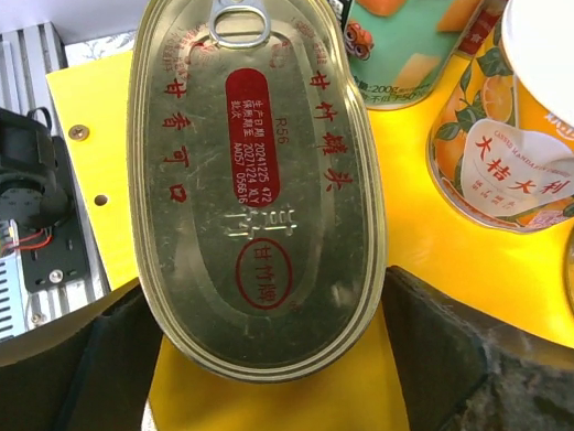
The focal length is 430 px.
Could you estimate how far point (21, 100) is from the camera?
57.8 centimetres

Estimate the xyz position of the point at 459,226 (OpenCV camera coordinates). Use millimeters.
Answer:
(68, 4, 170)

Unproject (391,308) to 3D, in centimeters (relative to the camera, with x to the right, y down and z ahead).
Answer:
(3.3, 2.9, 13.6)

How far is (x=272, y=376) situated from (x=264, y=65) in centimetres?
9.2

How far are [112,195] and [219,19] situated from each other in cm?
7.6

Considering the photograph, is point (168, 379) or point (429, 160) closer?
point (168, 379)

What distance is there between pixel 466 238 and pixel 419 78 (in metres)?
0.065

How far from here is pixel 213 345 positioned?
4.13 inches

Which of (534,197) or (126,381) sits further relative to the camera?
(534,197)

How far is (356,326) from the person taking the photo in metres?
0.107

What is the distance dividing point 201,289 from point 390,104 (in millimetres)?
119

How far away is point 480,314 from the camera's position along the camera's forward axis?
9.8 cm

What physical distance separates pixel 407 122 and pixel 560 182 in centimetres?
6.9

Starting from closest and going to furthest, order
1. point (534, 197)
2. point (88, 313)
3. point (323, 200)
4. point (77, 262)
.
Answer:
point (88, 313), point (323, 200), point (534, 197), point (77, 262)

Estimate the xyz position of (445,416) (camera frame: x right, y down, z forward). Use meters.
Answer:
(0.034, 0.043, 0.093)

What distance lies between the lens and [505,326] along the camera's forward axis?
0.091 meters

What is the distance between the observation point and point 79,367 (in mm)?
81

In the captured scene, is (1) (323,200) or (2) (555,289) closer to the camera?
(1) (323,200)

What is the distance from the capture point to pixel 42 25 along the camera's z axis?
0.631 m

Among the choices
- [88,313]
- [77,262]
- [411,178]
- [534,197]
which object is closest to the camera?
[88,313]

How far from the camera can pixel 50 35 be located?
62.5 centimetres

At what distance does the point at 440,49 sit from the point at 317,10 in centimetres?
4.9

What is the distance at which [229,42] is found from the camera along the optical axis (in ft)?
0.450
